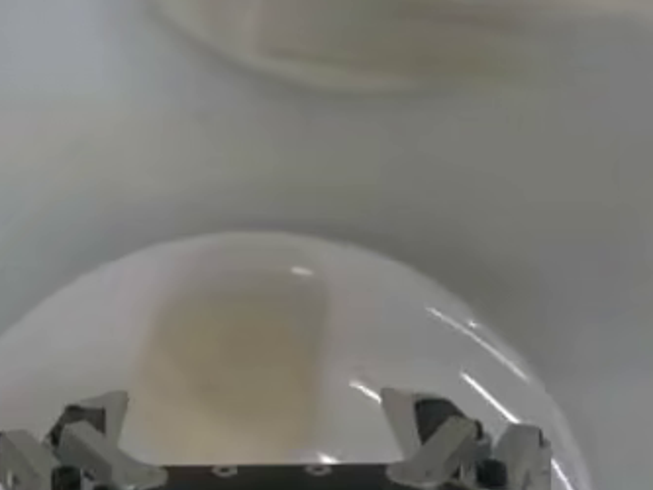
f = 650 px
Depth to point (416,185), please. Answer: It's 32.2cm away.
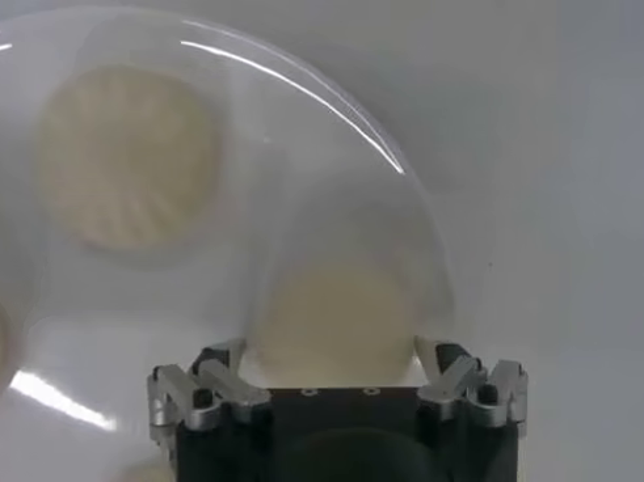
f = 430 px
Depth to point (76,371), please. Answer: It's 20.6cm away.
